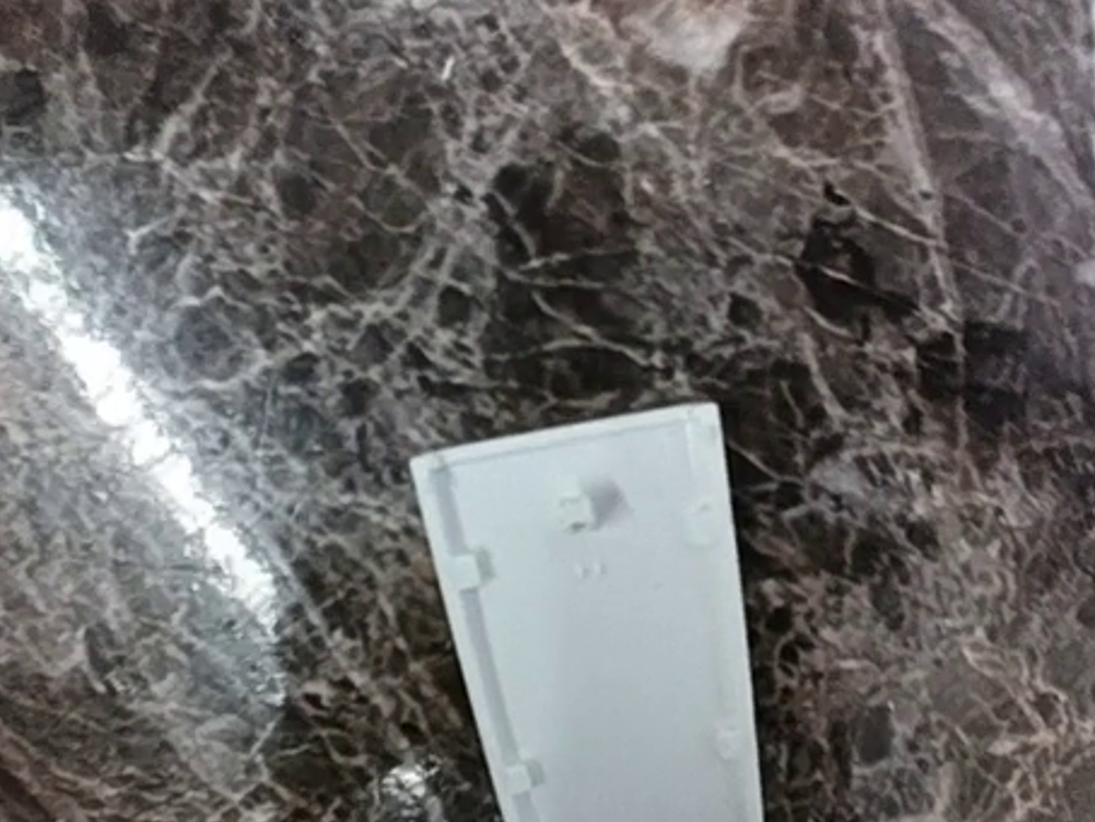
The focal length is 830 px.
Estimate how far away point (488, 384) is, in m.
0.078
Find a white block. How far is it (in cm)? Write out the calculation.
Pixel: (601, 647)
Endpoints: (492, 782), (752, 749)
Size in the image = √((752 - 492)² + (782 - 749)²) = 262 px
True size ≈ 2.8 cm
Distance = focal length · true size / size in the image = 830 · 2.8 / 262 = 8.9 cm
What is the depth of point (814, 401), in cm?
7.9
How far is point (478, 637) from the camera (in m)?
0.082
